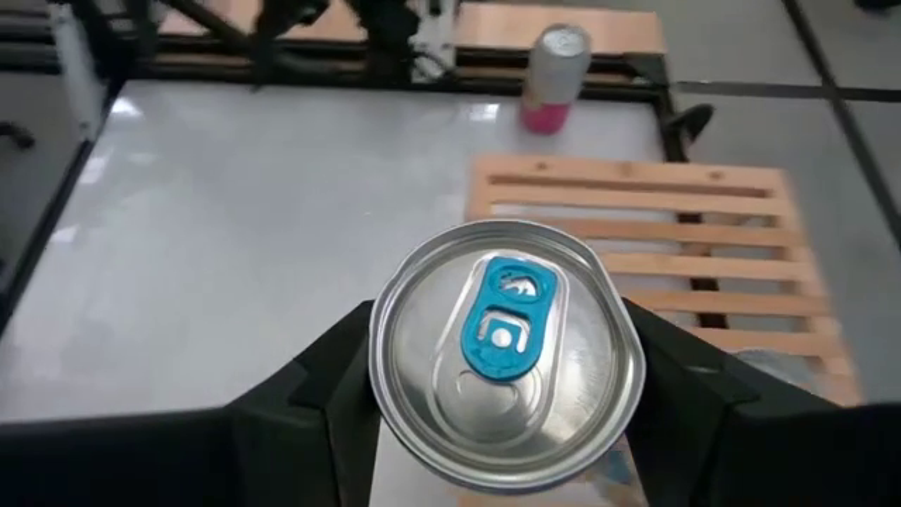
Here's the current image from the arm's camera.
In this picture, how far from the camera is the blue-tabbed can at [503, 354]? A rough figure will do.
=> 86 mm.
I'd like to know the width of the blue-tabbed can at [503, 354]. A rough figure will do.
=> 50 mm.
